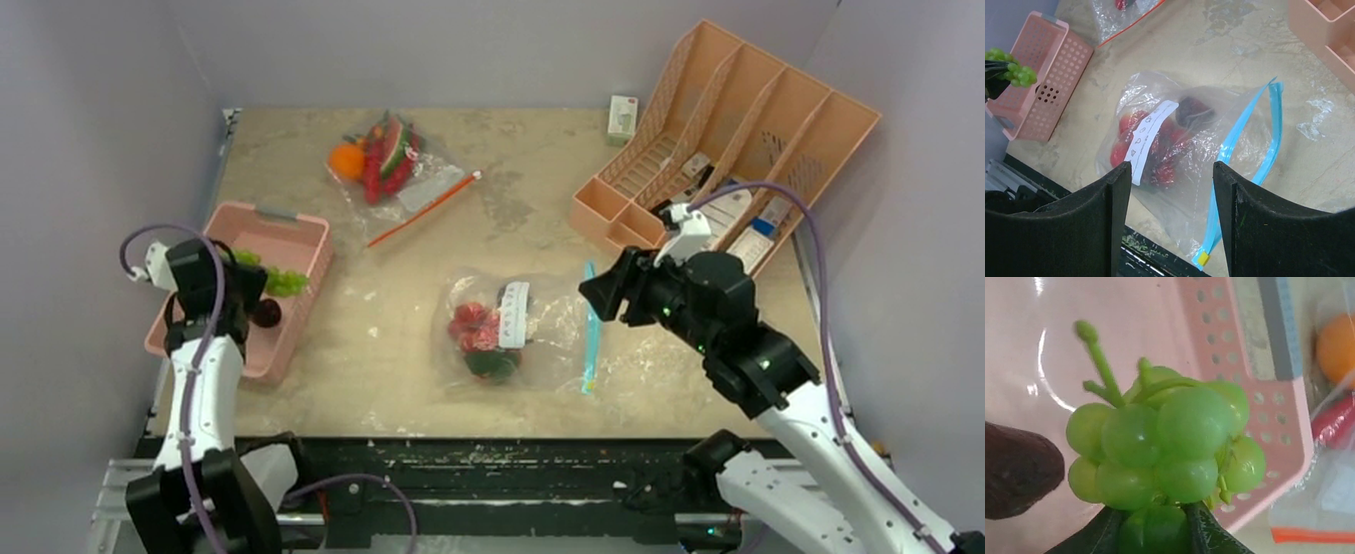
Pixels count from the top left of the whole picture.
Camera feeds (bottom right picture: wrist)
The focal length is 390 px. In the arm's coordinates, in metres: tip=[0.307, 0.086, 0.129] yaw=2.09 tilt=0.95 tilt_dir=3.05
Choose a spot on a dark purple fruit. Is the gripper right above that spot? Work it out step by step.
Dark purple fruit: pixel (1002, 460)
Going straight down, the gripper lands at: (1068, 470)
Gap right in the image ≈ -0.036 m
Gap up in the image ≈ 0.010 m
Image right, in the arm's axes = (cos(yaw), sin(yaw)) = (cos(2.09), sin(2.09)) = (-0.496, 0.868)
Image up, in the arm's axes = (-sin(yaw), cos(yaw)) = (-0.868, -0.496)
Move = gap right × image right + gap up × image up = -0.036 × (-0.496, 0.868) + 0.010 × (-0.868, -0.496) = (0.009, -0.036) m
New position = tip + move = (0.307, 0.086) + (0.009, -0.036) = (0.316, 0.050) m
Distance to move = √(0.009² + (-0.036)²) = 0.037 m
Lined up (within 0.02 m)? 0.037 ≥ 0.02, so no
